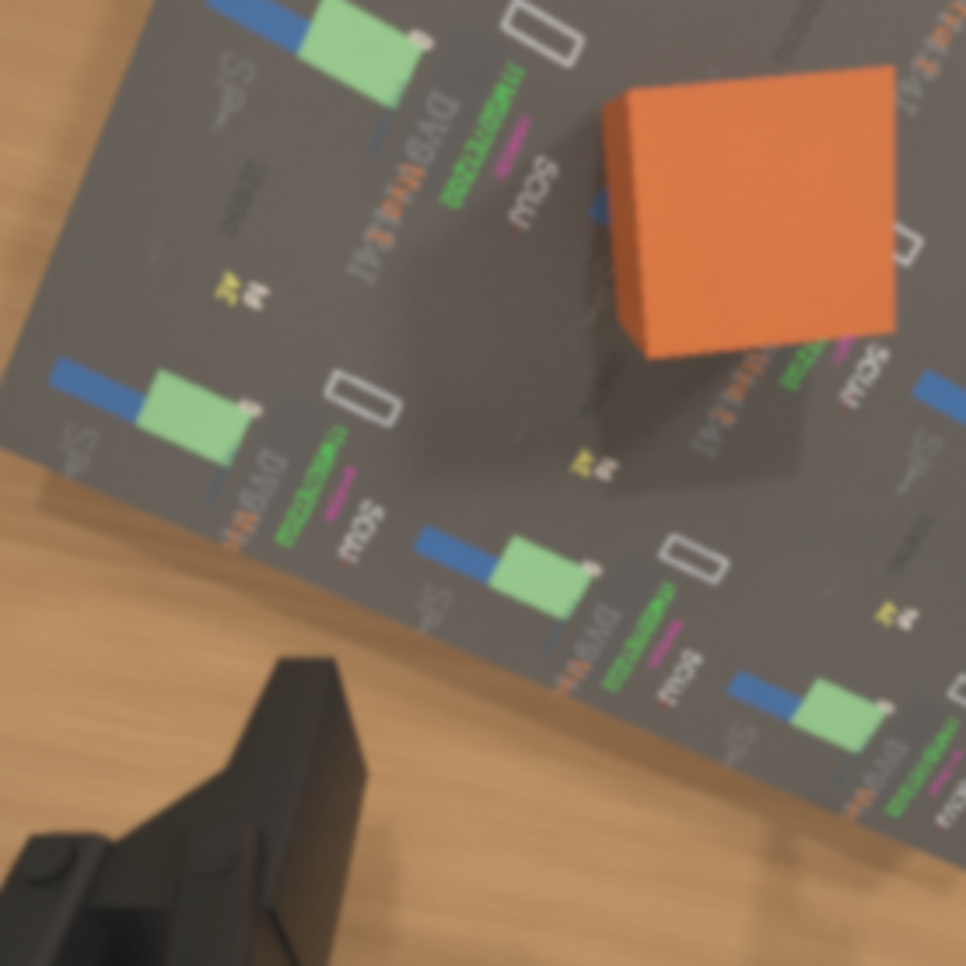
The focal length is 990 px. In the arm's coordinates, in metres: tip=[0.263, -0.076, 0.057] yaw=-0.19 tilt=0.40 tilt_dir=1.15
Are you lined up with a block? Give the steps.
Block: pixel (754, 211)
Spot straight below the gripper: (627, 516)
Error right in the picture: about 0.014 m
Error up in the picture: about 0.055 m
Picture right, in the arm's axes = (cos(yaw), sin(yaw)) = (cos(-0.19), sin(-0.19)) = (0.982, -0.189)
Picture up, in the arm's axes = (-sin(yaw), cos(yaw)) = (0.189, 0.982)
Move = error right * picture right + error up * picture up = 0.014 * (0.982, -0.189) + 0.055 * (0.189, 0.982) = (0.024, 0.051) m
Goal = tip + move = (0.263, -0.076) + (0.024, 0.051) = (0.287, -0.025) m
Distance to move = sqrt(0.024^2 + 0.051^2) = 0.056 m
Lined up (within 0.02 m)? 0.056 >= 0.02, so no
